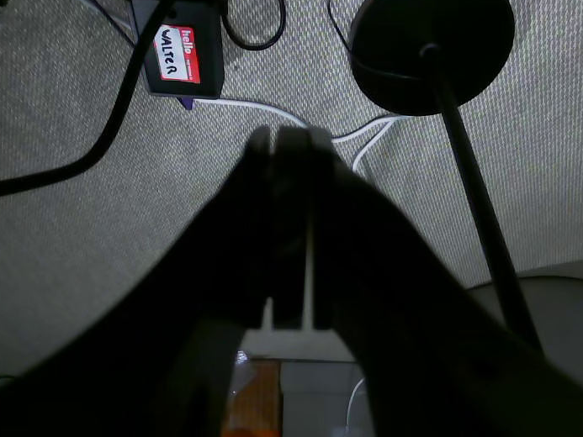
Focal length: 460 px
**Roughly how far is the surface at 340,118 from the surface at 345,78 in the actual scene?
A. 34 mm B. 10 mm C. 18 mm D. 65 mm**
D

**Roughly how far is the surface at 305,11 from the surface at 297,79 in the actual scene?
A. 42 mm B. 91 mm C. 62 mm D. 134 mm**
B

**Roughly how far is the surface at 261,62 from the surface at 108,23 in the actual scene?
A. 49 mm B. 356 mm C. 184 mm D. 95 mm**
C

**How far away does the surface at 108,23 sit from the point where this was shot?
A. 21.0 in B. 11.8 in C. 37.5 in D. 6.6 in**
A

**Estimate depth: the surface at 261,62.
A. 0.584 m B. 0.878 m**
A

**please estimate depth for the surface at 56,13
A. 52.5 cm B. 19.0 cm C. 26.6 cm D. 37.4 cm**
A

